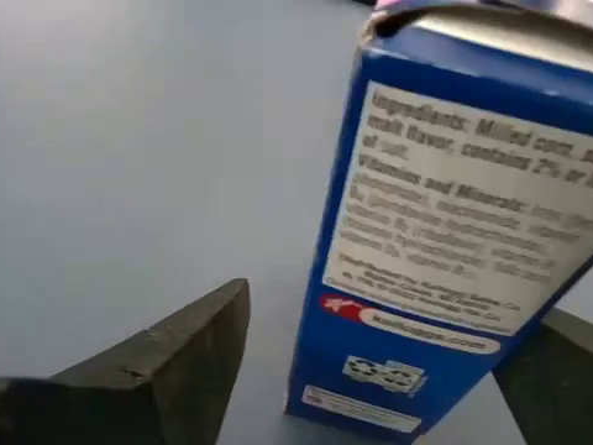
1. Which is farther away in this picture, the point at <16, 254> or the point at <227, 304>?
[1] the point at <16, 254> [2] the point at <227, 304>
1
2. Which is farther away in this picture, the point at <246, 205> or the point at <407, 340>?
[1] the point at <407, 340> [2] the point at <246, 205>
2
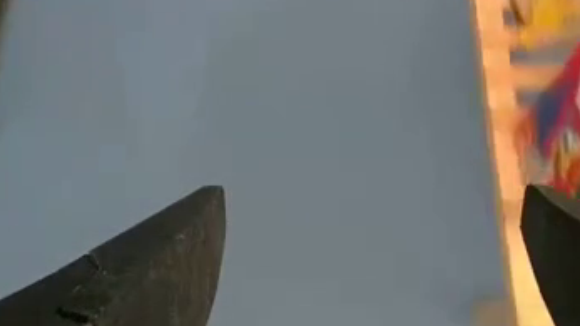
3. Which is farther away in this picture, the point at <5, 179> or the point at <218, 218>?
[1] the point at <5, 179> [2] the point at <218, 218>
1
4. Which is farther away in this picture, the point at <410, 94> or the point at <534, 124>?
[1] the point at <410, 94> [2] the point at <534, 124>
1
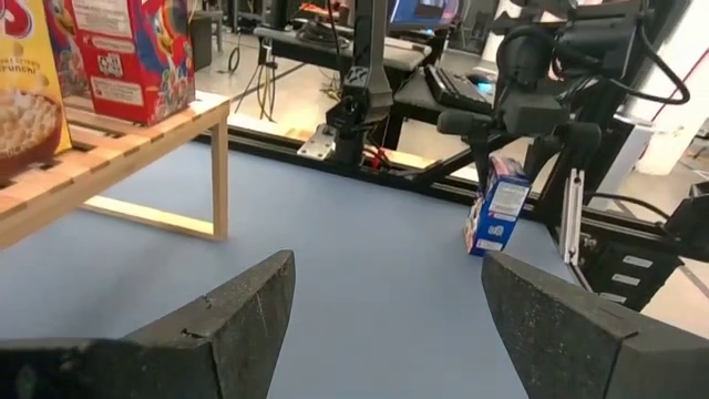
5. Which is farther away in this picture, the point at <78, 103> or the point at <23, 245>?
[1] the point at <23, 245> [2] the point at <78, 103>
1
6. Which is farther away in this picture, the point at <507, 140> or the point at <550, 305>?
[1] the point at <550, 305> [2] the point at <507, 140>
2
